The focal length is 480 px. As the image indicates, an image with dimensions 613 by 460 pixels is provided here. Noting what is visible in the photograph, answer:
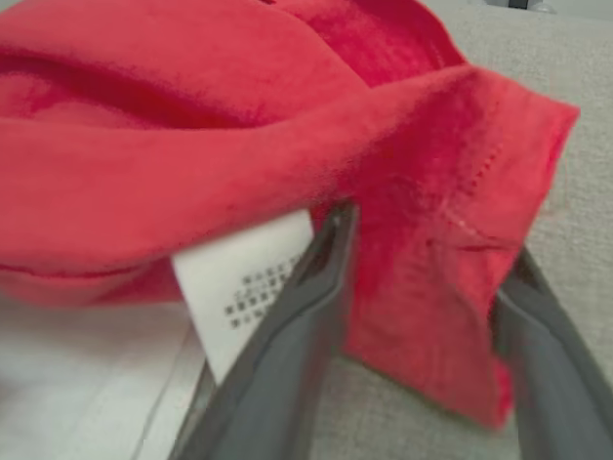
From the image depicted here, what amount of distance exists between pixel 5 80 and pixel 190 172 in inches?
3.69

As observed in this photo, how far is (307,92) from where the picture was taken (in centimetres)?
14.2

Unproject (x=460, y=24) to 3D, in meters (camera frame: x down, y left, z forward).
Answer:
(-0.116, -0.085, 0.259)

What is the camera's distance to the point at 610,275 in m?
0.126

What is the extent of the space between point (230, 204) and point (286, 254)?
0.050 ft

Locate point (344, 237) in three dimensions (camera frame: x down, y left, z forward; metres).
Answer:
(0.001, -0.008, 0.101)

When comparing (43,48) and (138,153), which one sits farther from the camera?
(43,48)

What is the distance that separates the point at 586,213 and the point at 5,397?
0.568 feet

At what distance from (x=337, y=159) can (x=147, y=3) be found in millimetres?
99

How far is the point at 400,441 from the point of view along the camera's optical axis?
0.363 feet

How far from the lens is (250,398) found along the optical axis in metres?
0.071

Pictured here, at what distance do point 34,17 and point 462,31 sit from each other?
191 millimetres

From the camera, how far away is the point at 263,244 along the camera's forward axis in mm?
106

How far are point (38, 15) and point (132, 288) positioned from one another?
11.2cm

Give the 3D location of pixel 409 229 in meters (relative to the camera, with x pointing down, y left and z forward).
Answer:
(0.000, -0.024, 0.109)

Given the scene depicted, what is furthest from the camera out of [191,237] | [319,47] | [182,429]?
[319,47]

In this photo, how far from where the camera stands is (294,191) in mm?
107

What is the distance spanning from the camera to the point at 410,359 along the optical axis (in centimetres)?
11.4

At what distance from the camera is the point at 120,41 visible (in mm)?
160

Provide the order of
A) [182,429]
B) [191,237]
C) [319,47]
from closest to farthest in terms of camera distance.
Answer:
1. [191,237]
2. [182,429]
3. [319,47]

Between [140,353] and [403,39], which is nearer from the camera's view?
[140,353]

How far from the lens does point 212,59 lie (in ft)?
0.492

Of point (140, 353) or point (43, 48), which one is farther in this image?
point (43, 48)
